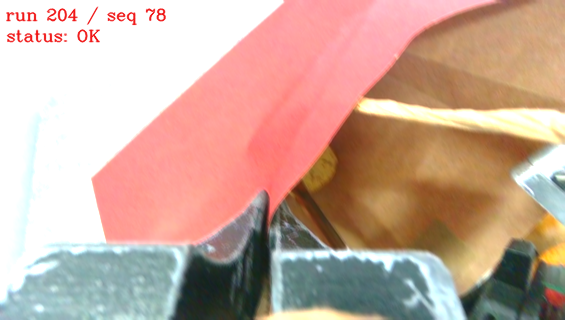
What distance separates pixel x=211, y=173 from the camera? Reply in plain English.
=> In camera coordinates, pixel x=211, y=173 has a depth of 21.4 cm.
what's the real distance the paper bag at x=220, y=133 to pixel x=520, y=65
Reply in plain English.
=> From the paper bag at x=220, y=133 to pixel x=520, y=65 it is 19.0 cm.
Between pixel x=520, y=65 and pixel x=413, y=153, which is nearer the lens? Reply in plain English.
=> When pixel x=413, y=153 and pixel x=520, y=65 are compared by distance to the camera, the closer is pixel x=520, y=65.
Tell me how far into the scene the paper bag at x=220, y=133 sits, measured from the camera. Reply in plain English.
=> The camera is separated from the paper bag at x=220, y=133 by 21.8 cm.
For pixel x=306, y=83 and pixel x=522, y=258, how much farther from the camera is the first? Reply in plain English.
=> The camera's distance to pixel x=306, y=83 is greater than its distance to pixel x=522, y=258 by 5.2 cm.
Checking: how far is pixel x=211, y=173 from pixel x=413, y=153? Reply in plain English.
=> Pixel x=413, y=153 lies at a distance from pixel x=211, y=173 of about 16.3 cm.
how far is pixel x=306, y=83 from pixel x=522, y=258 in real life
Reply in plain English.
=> The 3D distance between pixel x=522, y=258 and pixel x=306, y=83 comes to 14.5 cm.
